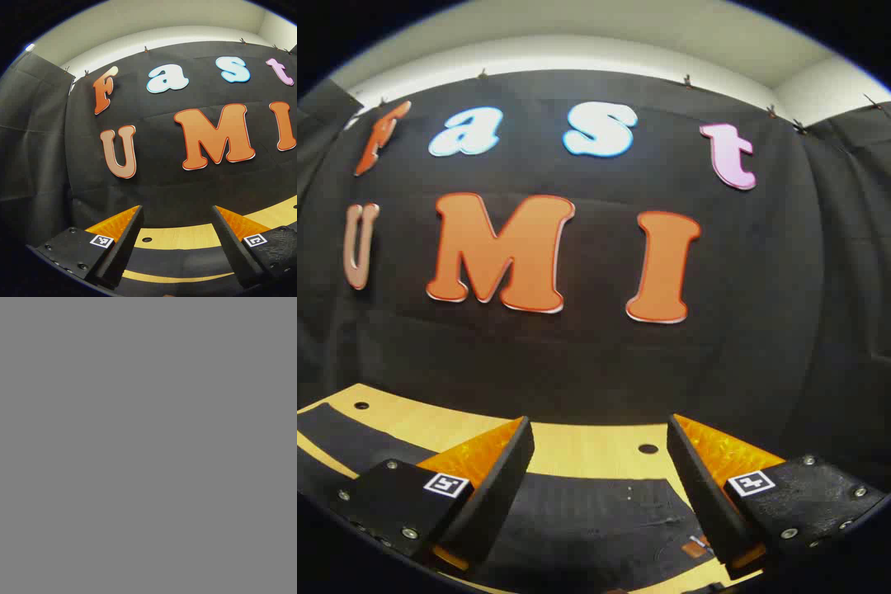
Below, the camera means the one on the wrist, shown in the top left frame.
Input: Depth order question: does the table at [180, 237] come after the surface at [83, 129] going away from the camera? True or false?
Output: false
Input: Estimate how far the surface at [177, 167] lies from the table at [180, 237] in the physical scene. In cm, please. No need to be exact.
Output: 46
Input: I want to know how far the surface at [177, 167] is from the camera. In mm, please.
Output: 653
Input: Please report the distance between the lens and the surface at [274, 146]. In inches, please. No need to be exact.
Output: 18
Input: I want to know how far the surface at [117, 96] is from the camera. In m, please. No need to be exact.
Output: 0.83
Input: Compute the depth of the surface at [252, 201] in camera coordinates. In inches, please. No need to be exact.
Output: 20
